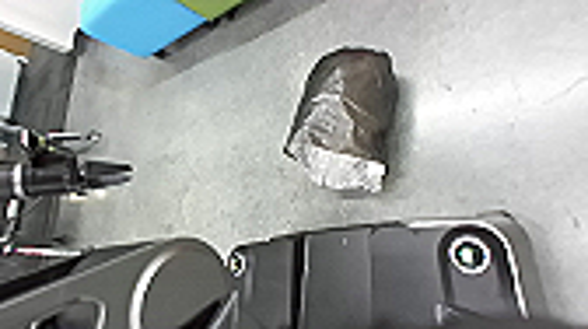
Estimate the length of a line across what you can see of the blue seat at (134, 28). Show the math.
Real span ≈ 51.5 cm
Edges: (82, 28), (190, 28)
Apparent span = 190 − 82 = 108 px
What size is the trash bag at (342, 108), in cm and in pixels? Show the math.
Real span ≈ 38.2 cm
Edges: (329, 187), (353, 49)
Apparent span = √((353 − 329)² + (187 − 49)²) = 140 px
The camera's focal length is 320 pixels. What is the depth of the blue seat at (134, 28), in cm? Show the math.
Depth = focal length × real span / apparent span = 320 × 51.5 / 108 = 152.6 cm
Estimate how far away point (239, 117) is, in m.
1.338
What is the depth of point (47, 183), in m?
0.502
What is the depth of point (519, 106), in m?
0.740
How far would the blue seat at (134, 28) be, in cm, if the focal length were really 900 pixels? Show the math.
Depth = focal length × real span / apparent span = 900 × 51.5 / 108 = 429.2 cm
